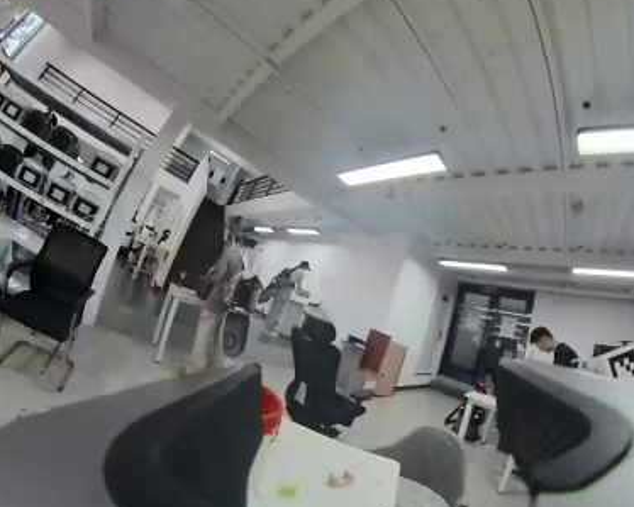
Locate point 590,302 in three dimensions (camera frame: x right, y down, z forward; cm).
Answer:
(529.6, 109.7, 316.2)

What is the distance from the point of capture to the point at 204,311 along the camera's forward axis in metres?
2.52

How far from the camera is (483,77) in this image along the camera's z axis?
1.27 meters

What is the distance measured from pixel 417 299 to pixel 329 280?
1.88m

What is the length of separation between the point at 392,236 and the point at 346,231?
128.4 cm

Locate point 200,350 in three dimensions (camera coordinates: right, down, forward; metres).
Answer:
(-1.165, 0.938, 2.450)

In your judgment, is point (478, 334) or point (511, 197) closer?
point (511, 197)

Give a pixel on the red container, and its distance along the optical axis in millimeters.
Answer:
[270,411], 574 millimeters

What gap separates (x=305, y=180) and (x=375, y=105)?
212.2 centimetres

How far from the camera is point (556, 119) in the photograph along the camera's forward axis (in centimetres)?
119.6

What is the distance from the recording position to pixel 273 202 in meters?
5.93

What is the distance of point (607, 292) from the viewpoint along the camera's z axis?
2.71 m

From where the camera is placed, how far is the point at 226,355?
2.50 meters

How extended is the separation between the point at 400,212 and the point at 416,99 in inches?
89.46

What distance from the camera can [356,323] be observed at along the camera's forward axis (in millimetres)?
4481

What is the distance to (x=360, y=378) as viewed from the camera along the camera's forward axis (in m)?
3.51

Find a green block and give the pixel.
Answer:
(287, 490)

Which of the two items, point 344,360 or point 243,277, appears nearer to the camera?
point 243,277

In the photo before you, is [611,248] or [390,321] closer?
[611,248]
